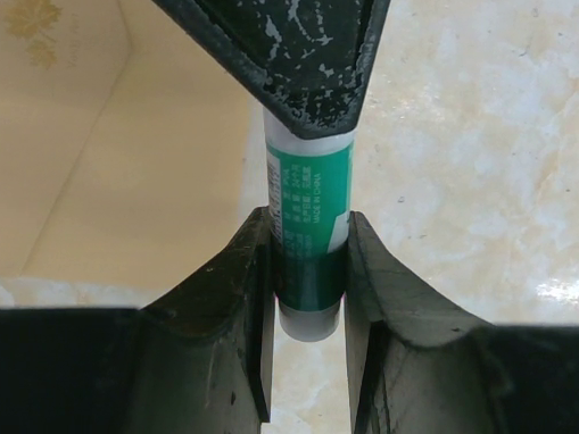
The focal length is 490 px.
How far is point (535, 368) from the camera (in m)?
0.031
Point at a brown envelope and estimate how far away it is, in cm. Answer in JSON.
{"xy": [115, 107], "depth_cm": 20.7}
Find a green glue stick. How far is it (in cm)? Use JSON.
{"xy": [309, 164], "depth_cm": 9.9}
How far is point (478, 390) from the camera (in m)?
0.039
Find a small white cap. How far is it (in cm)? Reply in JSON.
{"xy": [309, 326], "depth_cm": 12.8}
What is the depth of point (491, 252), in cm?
24.7
